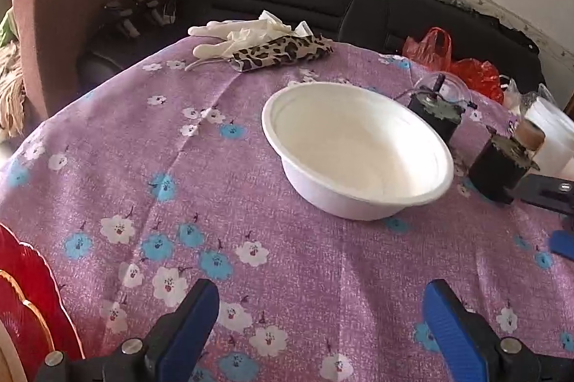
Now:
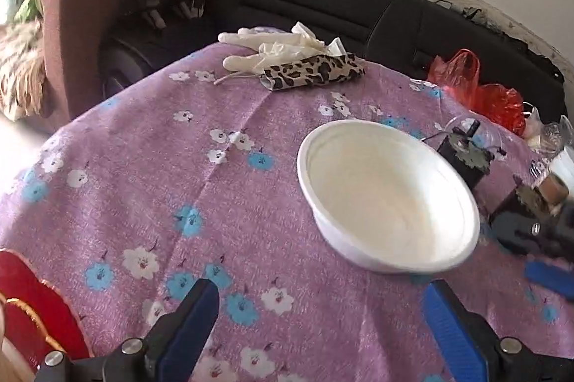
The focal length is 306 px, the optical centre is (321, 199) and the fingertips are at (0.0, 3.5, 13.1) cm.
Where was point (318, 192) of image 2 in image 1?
[286, 145]
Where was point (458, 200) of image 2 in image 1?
[429, 145]
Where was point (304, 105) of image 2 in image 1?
[273, 82]
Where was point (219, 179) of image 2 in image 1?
[191, 149]
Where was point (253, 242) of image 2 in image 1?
[225, 200]
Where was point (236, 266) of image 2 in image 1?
[209, 224]
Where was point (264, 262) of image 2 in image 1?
[238, 218]
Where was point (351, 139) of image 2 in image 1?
[315, 99]
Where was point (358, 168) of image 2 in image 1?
[325, 125]
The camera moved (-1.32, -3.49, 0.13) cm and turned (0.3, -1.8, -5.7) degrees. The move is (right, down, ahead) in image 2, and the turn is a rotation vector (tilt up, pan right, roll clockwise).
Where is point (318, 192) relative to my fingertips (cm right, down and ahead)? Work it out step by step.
Same point in image 1: (286, 145)
Lens distortion: small
Corrected for the turn = (286, 145) rotated by (-0.3, 1.8, 5.7) degrees = (301, 144)
Parallax in y = 144 − 192 = -48 px
Pixels from centre = 144 − 199 = -55 px
Depth = (focal length × move down − pixels from centre × move ahead) / parallax = (306 × (-3.49) − (-55) × 0.13) / (-48) = (-1067.94 − (-7.15)) / (-48) = -1060.79 / (-48) = 22.1 cm
Right of the camera = (x − centre x) × depth / focal length = (318 − 321) × 22.1 / 306 = -0.2 cm
Down from the camera = (y − centre y) × depth / focal length = (192 − 199) × 22.1 / 306 = -0.5 cm
Offset = (right, down, depth) − fingertips = (-0.2, -0.5, 22.1) − (0.0, 3.5, 13.1) = (-0.2, -4.0, 9.0) cm
Between the fingers? no
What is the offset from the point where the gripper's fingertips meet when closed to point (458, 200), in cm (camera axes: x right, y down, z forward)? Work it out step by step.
Same point in image 1: (429, 145)
Lens distortion: small
Corrected for the turn = (429, 145) rotated by (-0.3, 1.8, 5.7) degrees = (445, 158)
Parallax in y = 158 − 200 = -42 px
Pixels from centre = 158 − 199 = -41 px
Depth = (focal length × move down − pixels from centre × move ahead) / parallax = (306 × (-3.49) − (-41) × 0.13) / (-42) = (-1067.94 − (-5.33)) / (-42) = -1062.61 / (-42) = 25.3 cm
Right of the camera ≈ 12.2 cm
Down from the camera ≈ 0.1 cm
Offset = (right, down, depth) − fingertips = (12.2, 0.1, 25.3) − (0.0, 3.5, 13.1) = (12.2, -3.4, 12.2) cm
Between the fingers? no
